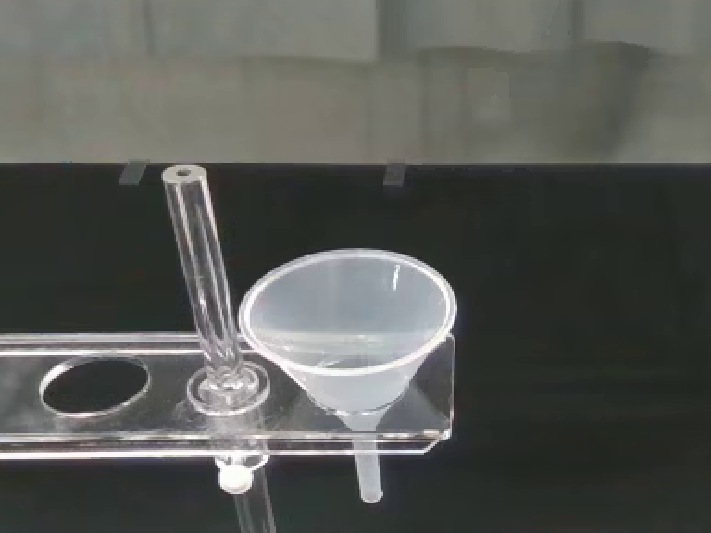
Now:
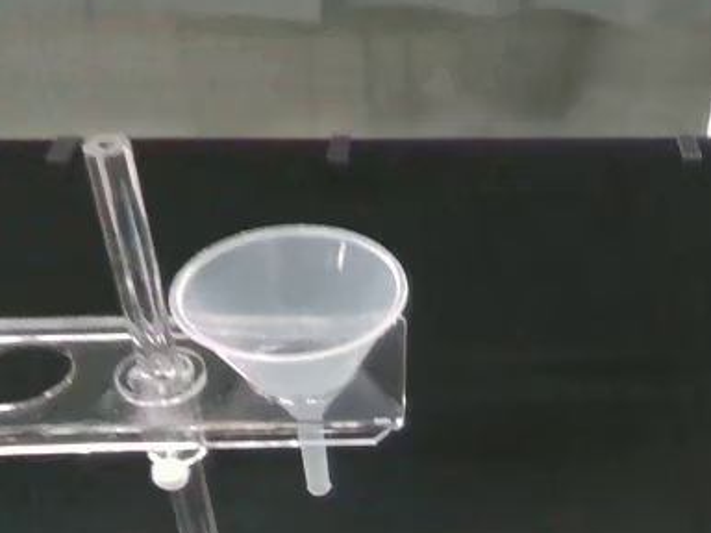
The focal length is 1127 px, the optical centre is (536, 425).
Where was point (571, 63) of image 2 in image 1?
[621, 94]
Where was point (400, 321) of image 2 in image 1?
[449, 338]
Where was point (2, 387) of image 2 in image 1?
[84, 396]
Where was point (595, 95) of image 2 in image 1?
[644, 124]
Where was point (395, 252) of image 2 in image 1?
[446, 274]
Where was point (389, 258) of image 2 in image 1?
[440, 279]
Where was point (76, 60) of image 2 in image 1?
[148, 91]
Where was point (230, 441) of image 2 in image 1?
[291, 449]
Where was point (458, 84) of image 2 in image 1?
[511, 114]
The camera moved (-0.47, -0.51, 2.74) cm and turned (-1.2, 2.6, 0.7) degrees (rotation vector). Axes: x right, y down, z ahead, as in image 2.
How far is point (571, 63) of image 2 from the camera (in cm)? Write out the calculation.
Match in image 1: (621, 94)
Lens distortion: small
With the camera's turn undone = (621, 94) rotated by (1.2, -2.6, -0.7) degrees = (566, 68)
Shift in x = 566 - 571 = -5 px, too small to triangulate
Estimated depth ≈ 123.6 cm
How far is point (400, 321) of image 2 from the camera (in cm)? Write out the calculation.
Match in image 1: (449, 338)
Lens distortion: small
With the camera's turn undone = (449, 338) rotated by (1.2, -2.6, -0.7) degrees = (396, 315)
Shift in y = 315 - 321 = -6 px, too small to triangulate
Estimated depth ≈ 47.3 cm
